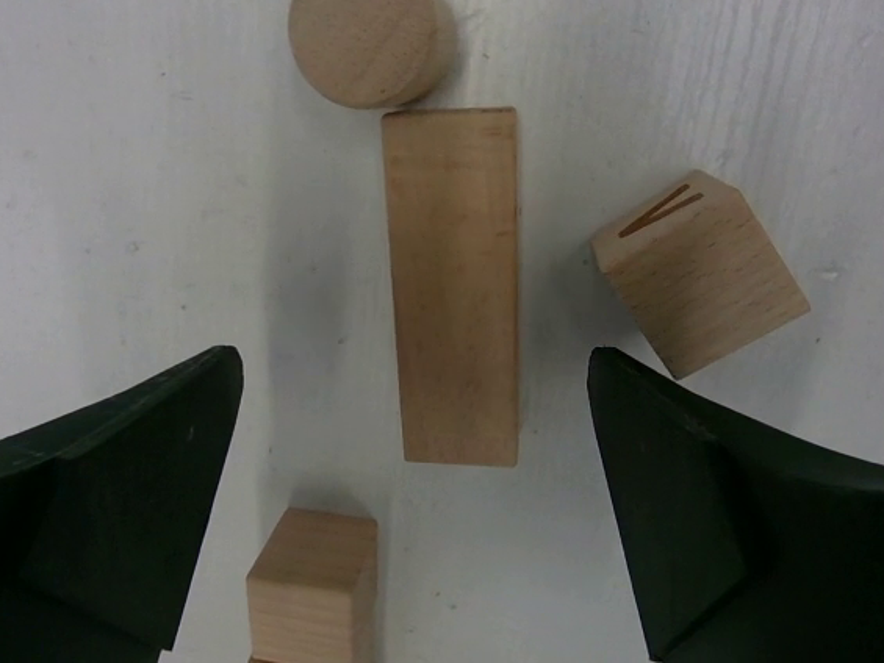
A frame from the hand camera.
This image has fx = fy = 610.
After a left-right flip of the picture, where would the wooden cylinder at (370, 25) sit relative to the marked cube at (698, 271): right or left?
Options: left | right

right

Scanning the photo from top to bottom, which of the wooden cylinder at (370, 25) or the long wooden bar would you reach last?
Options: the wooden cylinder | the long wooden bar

the long wooden bar

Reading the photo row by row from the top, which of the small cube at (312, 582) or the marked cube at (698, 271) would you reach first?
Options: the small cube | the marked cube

the marked cube

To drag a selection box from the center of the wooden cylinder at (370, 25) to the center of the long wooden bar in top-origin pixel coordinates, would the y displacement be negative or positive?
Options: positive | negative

positive

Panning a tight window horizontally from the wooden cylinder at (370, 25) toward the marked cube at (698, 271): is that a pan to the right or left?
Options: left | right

right

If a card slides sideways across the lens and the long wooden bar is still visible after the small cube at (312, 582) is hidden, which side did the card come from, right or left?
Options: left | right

left

